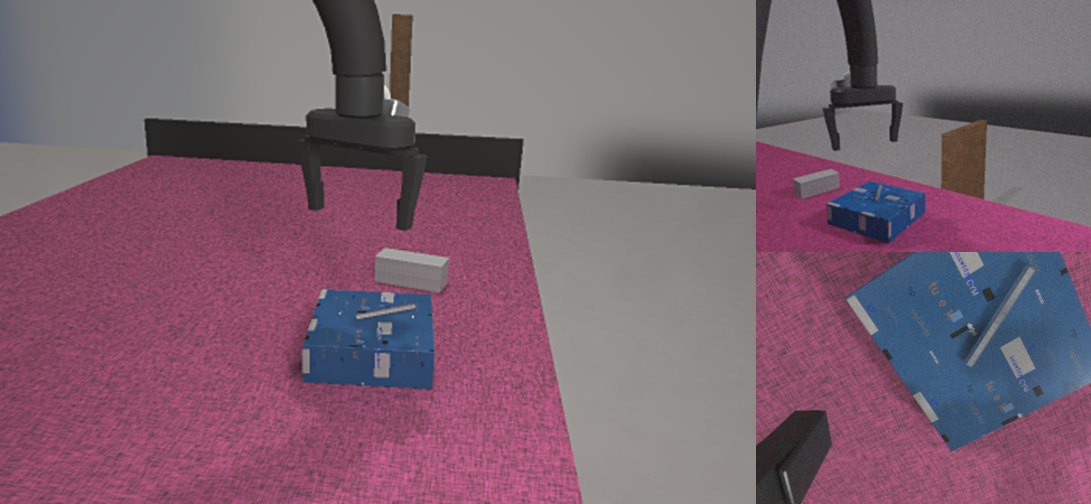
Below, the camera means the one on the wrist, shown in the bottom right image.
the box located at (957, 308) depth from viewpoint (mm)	213
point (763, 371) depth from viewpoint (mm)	288
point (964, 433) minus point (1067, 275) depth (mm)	51
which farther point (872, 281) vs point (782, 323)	point (782, 323)
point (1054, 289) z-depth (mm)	206
